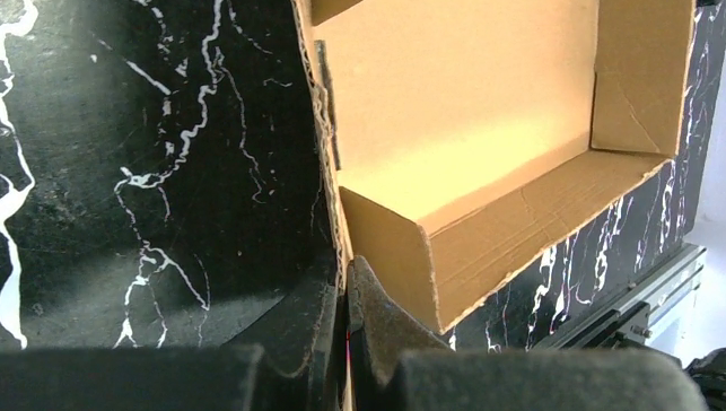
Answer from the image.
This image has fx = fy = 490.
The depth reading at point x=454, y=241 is 11 inches.
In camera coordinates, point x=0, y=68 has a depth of 6 inches.
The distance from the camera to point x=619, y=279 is 20 inches.
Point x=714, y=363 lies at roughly 17 inches from the camera.
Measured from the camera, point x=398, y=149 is 10 inches away.
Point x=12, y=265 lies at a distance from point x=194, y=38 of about 4 inches.
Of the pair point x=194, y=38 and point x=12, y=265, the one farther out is point x=194, y=38.
